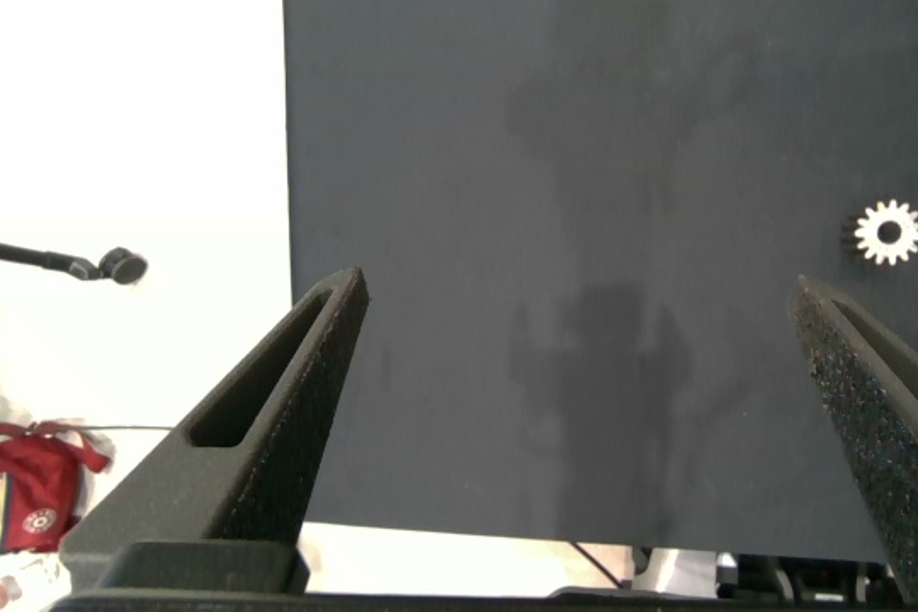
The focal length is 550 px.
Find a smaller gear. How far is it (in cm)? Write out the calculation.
Pixel: (889, 235)
Edges: (865, 256), (910, 211)
Size in the image = sqrt((910 - 865)^2 + (256 - 211)^2) = 64 px
True size: about 4.0 cm
Depth = focal length * true size / size in the image = 550 * 4.0 / 64 = 34.4 cm
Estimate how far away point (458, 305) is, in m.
0.430
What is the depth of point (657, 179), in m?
0.402
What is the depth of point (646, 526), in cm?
42.1
